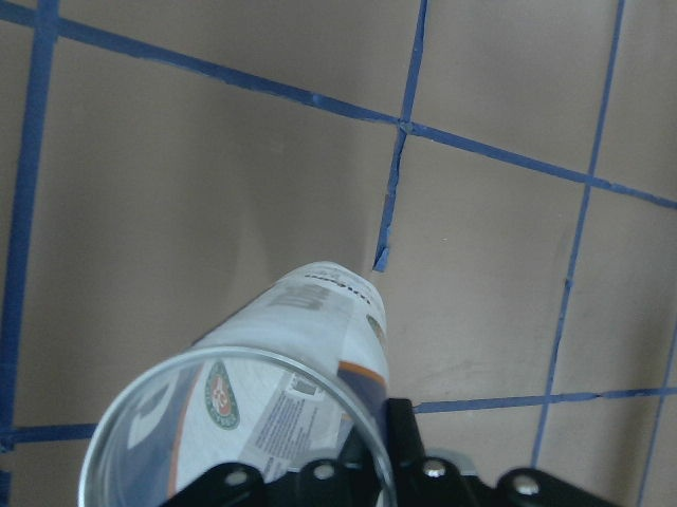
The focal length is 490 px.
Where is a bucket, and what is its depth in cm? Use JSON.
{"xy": [271, 391], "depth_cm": 21.9}
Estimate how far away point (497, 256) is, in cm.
46.1
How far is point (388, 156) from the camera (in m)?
0.386
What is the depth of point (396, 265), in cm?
40.6
